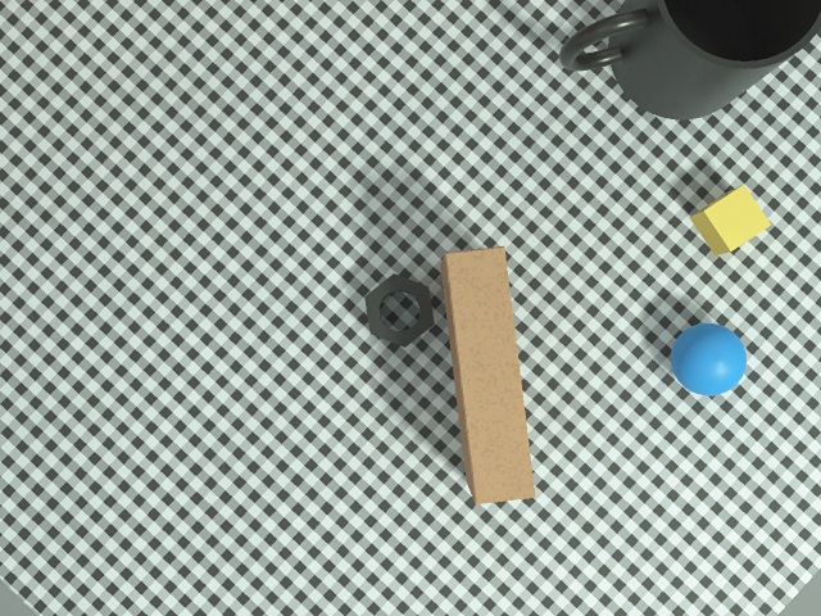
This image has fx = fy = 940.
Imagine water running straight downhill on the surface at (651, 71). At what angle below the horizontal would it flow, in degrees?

90°

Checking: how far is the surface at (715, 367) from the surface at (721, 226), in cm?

8.4 cm

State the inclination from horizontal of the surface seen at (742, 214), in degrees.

0°

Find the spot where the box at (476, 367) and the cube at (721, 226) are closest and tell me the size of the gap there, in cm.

12.4 cm

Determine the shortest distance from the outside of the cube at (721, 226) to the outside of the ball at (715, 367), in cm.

4.3 cm

